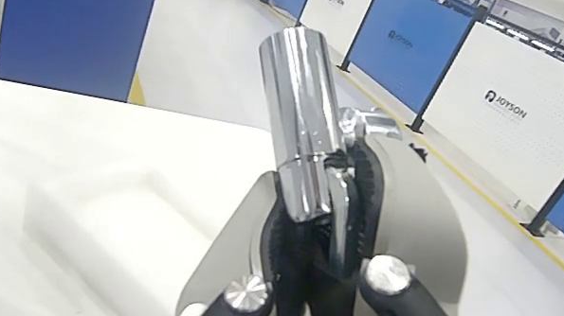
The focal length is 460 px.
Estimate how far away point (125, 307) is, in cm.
39.2
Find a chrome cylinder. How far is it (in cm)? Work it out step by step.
Position in the image: (296, 68)
Edge pixels: (271, 128), (338, 118)
Apparent span = sqrt((338 - 271)**2 + (128 - 118)**2) = 68 px
Physical span ~ 1.7 cm
Distance = focal length * physical span / apparent span = 460 * 1.7 / 68 = 11.5 cm
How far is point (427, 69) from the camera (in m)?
4.094
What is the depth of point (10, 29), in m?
1.395
